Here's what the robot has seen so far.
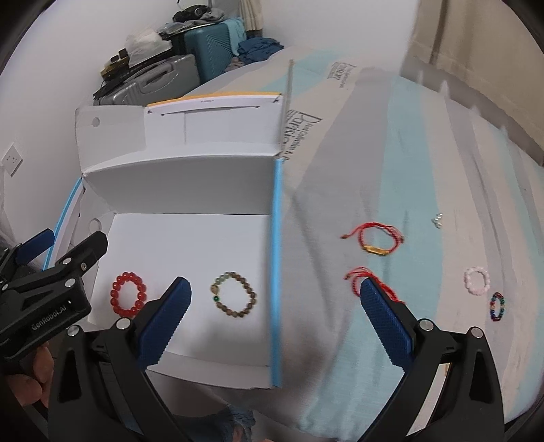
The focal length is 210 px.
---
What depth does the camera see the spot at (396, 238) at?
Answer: Estimated at 11.6 inches.
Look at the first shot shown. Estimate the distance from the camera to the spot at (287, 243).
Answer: The camera is 12.0 inches from the spot at (287, 243).
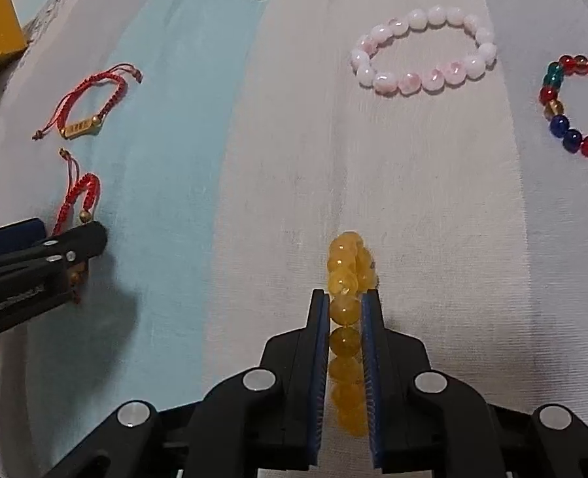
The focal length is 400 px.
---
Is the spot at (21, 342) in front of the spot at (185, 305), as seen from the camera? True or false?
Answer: False
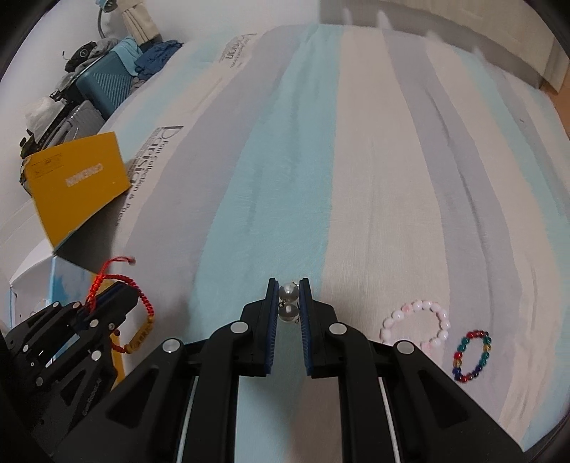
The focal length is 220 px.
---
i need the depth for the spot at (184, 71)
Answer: Around 22.5 inches.
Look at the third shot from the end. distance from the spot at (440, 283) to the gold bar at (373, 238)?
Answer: Somewhere around 5.8 inches.
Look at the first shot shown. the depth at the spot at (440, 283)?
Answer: I'd estimate 9.9 inches.
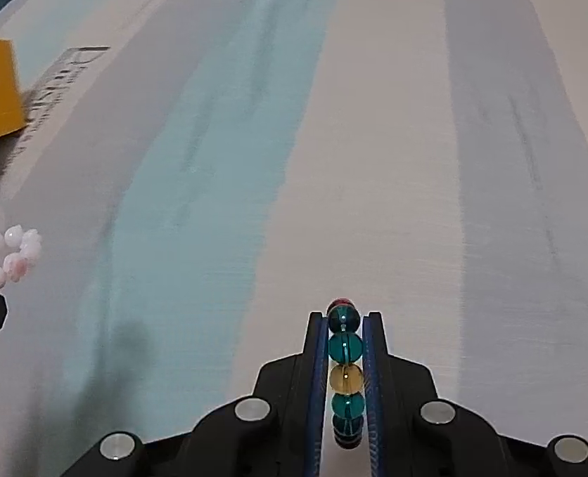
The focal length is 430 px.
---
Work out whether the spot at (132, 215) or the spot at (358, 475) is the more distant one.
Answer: My answer is the spot at (132, 215).
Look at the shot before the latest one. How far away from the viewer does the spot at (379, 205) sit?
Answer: Roughly 10.1 inches.
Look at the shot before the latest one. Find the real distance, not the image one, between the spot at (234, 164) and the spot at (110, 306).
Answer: It comes to 10.3 inches.
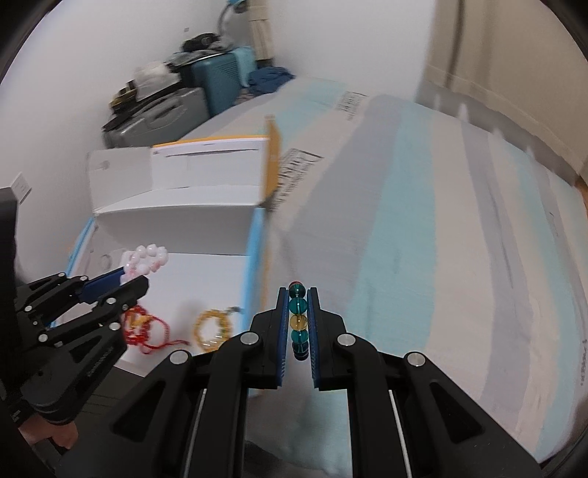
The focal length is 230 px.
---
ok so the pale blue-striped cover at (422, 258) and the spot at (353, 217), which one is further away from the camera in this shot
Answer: The spot at (353, 217) is more distant.
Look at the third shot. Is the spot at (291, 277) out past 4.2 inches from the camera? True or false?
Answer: True
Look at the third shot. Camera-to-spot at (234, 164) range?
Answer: Roughly 12.4 inches from the viewpoint.
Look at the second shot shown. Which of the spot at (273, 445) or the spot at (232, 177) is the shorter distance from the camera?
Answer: Pretty sure it's the spot at (273, 445).
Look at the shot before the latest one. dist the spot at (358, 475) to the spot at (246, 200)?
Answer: About 8.9 inches, straight-line.
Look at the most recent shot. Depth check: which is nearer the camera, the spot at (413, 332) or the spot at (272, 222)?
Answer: Going with the spot at (413, 332).
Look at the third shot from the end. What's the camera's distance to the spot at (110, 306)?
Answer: Close to 4.2 inches.
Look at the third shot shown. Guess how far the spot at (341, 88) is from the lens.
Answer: 15.4 inches or so.
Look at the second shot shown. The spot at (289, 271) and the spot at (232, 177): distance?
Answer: Looks like 2.4 inches.
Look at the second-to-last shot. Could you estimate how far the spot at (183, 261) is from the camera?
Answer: 13.0 inches from the camera.
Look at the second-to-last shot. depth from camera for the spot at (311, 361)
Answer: It's 3.8 inches away.
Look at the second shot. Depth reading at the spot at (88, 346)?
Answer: About 8.0 inches from the camera.
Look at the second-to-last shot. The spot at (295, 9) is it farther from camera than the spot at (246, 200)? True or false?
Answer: True
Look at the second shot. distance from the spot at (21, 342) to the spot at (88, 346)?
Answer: They're about 2.9 inches apart.
